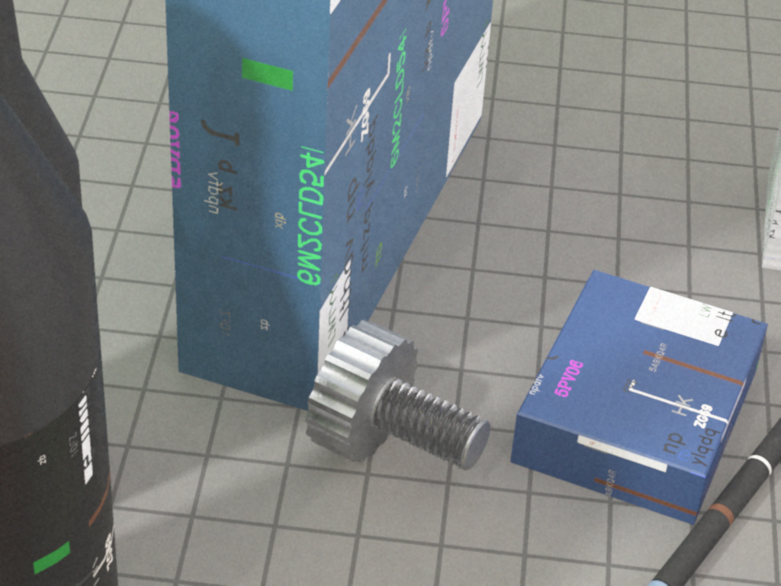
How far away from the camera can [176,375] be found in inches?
28.10

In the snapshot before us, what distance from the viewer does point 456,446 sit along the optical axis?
65.8cm

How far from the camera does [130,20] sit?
88.3cm

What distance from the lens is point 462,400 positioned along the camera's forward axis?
71.2cm

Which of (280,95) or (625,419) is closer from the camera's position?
(280,95)

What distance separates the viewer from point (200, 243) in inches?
26.23

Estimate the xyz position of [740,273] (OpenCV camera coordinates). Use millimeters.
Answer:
(142, -8, 773)

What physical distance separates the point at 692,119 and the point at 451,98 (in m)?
0.13

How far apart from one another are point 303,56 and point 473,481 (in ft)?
0.57

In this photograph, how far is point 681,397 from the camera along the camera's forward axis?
68.1cm

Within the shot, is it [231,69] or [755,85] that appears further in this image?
[755,85]

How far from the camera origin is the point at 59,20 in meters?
0.88

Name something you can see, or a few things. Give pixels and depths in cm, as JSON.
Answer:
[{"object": "bolt", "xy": [386, 402], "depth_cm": 66.8}]

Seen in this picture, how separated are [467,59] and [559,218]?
0.252ft

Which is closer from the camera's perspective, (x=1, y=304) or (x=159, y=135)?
(x=1, y=304)

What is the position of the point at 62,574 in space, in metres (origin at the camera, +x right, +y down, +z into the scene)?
(-0.091, 0.078, 0.528)

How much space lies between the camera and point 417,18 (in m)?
0.69

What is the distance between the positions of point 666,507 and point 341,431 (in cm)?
11.8
